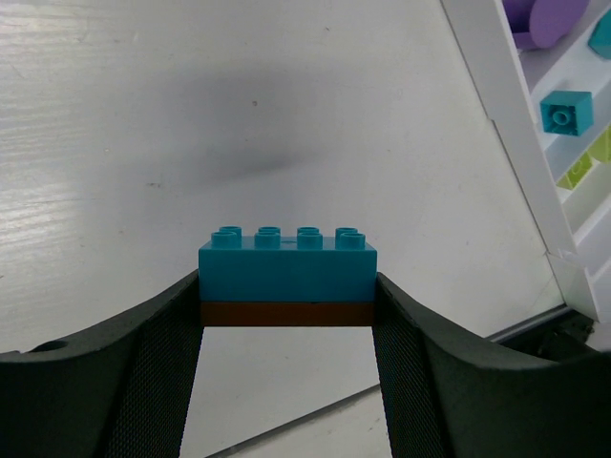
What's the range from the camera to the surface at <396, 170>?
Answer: 11 in or so.
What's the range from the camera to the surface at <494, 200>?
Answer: 14 in or so.
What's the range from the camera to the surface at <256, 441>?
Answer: 13 in or so.
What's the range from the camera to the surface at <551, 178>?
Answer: 12 in or so.
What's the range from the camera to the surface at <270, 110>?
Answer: 9 in or so.
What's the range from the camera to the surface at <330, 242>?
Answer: 6 in or so.
